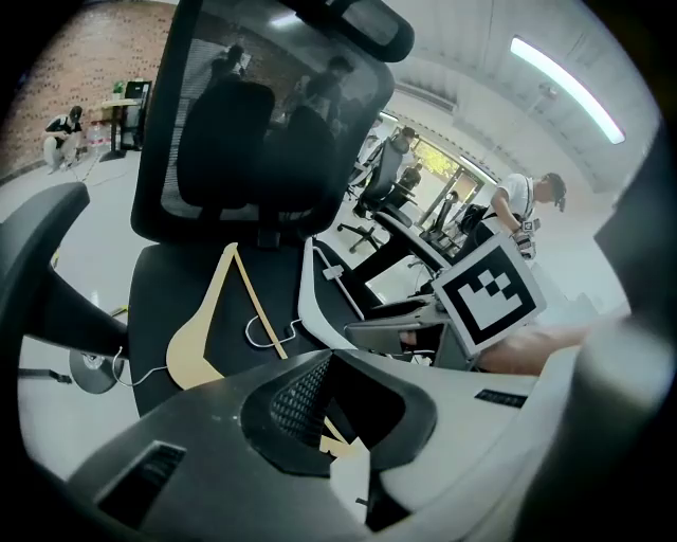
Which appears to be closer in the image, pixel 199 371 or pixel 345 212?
pixel 199 371

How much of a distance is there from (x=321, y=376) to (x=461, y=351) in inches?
3.89

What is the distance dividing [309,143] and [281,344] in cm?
39.5

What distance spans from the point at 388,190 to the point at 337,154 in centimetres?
136.1

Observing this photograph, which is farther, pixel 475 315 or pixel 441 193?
pixel 441 193

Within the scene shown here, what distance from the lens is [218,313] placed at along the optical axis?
0.702 ft

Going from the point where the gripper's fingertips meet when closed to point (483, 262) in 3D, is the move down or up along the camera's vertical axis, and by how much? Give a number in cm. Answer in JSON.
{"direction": "up", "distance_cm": 5.7}

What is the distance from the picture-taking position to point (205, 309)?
19.8 centimetres

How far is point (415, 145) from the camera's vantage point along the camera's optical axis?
4264 mm

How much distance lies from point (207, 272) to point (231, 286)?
2.09 inches

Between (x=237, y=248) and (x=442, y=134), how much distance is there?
241.47 inches

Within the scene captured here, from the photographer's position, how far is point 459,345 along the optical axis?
9.0cm

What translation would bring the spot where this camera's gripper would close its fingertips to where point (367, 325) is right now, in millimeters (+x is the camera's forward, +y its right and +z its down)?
(56, 27, 10)

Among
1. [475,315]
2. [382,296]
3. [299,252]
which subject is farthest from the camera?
[382,296]

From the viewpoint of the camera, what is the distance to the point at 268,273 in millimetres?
327

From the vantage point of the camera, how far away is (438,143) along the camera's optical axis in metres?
3.761

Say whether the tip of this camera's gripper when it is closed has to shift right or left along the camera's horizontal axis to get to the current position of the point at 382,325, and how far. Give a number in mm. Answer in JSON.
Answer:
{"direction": "right", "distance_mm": 40}

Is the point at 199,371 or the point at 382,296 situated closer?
the point at 199,371

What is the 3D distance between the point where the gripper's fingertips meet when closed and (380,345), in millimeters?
65

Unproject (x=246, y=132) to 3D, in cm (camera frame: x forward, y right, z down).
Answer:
(20.7, -15.2, -23.2)

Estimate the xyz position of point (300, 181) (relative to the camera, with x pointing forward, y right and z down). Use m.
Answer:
(0.337, -0.078, -0.196)

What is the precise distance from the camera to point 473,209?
1125 mm

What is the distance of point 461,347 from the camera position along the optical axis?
0.289 ft

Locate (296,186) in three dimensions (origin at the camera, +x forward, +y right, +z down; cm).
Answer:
(34.0, -8.8, -18.4)

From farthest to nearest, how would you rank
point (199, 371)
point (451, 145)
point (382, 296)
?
point (451, 145) → point (382, 296) → point (199, 371)

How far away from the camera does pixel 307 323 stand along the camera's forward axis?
0.269m

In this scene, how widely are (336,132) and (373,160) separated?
2215 millimetres
